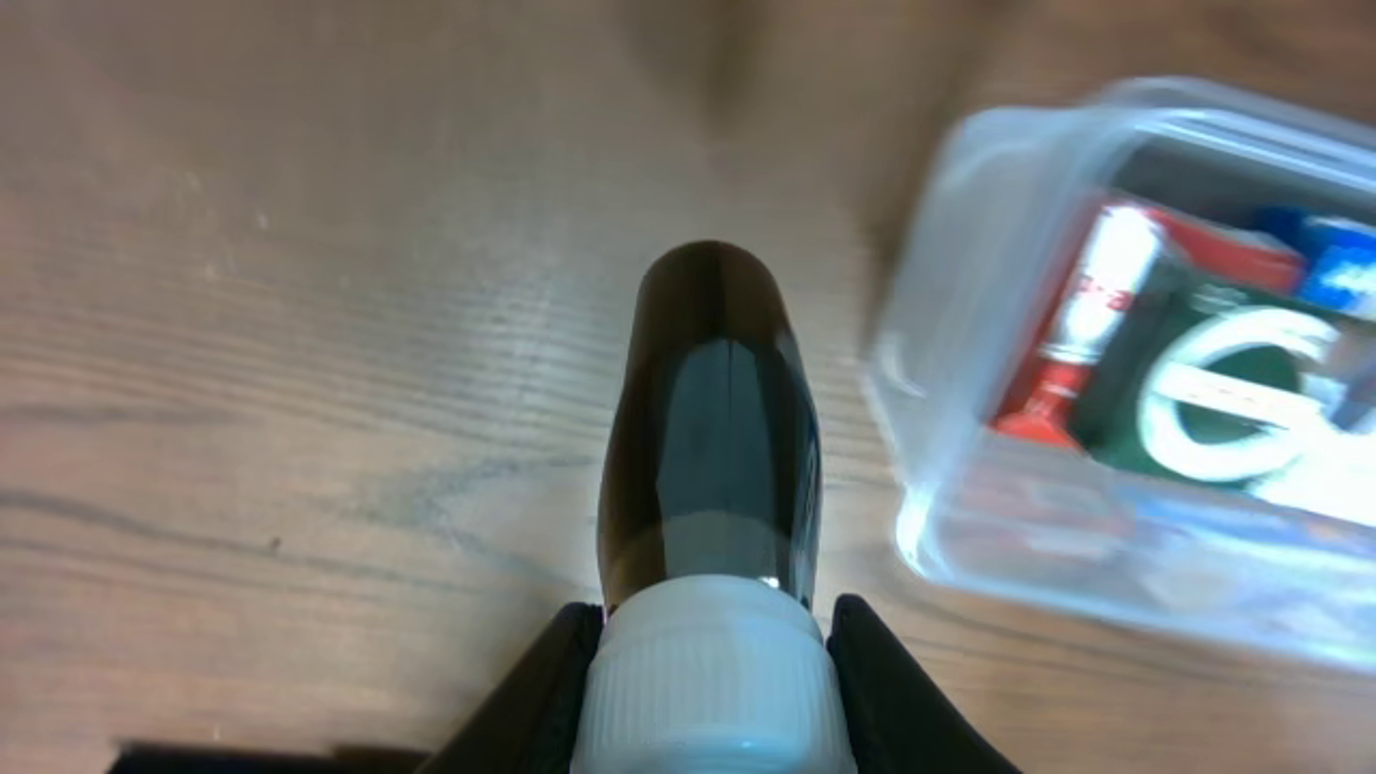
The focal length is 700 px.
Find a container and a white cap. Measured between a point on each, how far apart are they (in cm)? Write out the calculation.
Container: at (1048, 529), depth ≈ 30.9 cm
White cap: at (710, 697), depth ≈ 7.1 cm
Offset across the image ≈ 16.0 cm
Depth offset = 30.9 - 7.1 = 23.8 cm
Distance = √(offset across the image² + depth offset²) = √(16.0² + 23.8²) = 28.7 cm
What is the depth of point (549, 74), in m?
0.225
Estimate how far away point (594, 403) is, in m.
0.276
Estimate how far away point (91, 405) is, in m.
0.270
